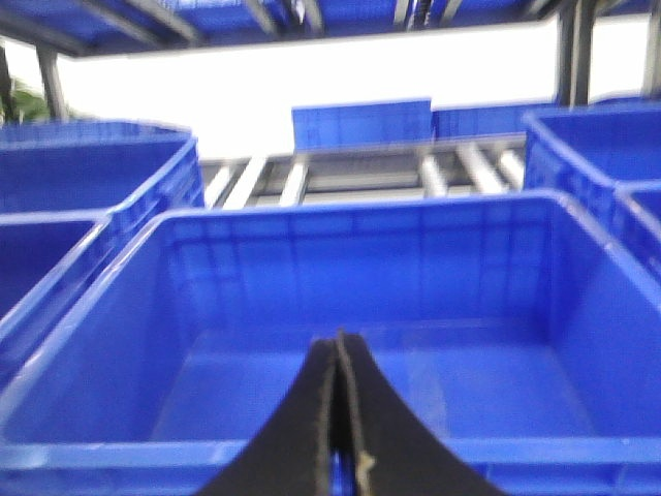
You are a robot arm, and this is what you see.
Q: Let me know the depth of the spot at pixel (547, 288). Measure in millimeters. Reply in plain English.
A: Seen from the camera, the spot at pixel (547, 288) lies at a depth of 540 millimeters.
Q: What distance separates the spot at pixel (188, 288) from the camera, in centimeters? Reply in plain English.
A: From the viewpoint of this photo, the spot at pixel (188, 288) is 58.2 centimeters away.
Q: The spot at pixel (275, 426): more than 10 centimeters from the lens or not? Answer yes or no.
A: No
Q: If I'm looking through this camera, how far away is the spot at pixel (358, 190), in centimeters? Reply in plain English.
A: The depth of the spot at pixel (358, 190) is 120.4 centimeters.
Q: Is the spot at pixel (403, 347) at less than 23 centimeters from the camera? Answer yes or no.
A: No
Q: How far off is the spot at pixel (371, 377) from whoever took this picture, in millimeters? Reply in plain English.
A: The distance between the lens and the spot at pixel (371, 377) is 93 millimeters.
